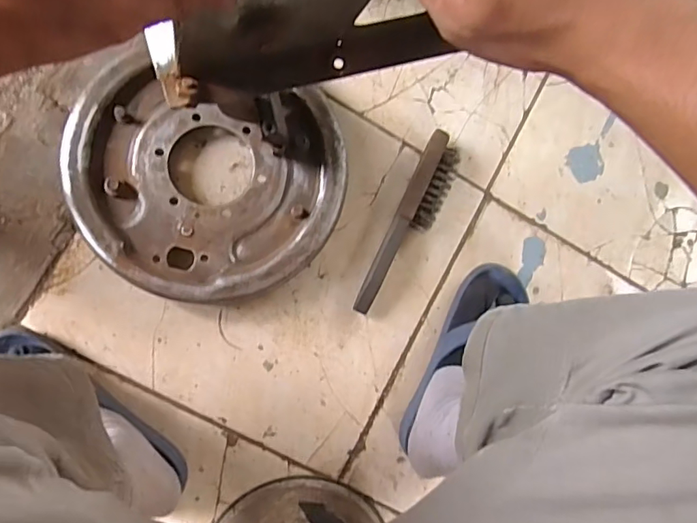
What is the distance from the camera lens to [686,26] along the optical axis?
0.212 m

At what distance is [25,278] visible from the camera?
1.873 feet

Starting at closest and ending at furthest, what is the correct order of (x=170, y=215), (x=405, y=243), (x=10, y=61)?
(x=10, y=61)
(x=170, y=215)
(x=405, y=243)

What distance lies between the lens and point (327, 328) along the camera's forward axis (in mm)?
621

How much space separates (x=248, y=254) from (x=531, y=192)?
1.221 ft

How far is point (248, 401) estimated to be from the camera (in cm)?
60.4

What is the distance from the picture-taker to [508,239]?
2.179 feet

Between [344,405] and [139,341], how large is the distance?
0.249m

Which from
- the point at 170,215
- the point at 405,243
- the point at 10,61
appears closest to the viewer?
the point at 10,61

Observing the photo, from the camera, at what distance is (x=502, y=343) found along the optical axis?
0.461 metres

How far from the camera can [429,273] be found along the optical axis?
25.42 inches

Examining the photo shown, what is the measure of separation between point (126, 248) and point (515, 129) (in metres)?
0.492

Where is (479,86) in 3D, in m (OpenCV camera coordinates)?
(0.168, -0.224, 0.661)

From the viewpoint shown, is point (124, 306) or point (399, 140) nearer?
point (124, 306)

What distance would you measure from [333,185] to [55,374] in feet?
1.084

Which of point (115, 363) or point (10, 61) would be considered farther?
point (115, 363)

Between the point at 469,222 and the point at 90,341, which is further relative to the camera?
the point at 469,222

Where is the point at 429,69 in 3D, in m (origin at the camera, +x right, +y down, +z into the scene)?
(0.102, -0.242, 0.651)

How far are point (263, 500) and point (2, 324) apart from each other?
34.7 cm

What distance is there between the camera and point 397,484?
2.075 feet

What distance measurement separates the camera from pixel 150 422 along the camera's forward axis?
1.908 ft

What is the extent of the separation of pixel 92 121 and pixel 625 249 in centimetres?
67.5

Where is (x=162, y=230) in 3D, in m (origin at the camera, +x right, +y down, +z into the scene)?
(-0.204, -0.034, 0.566)
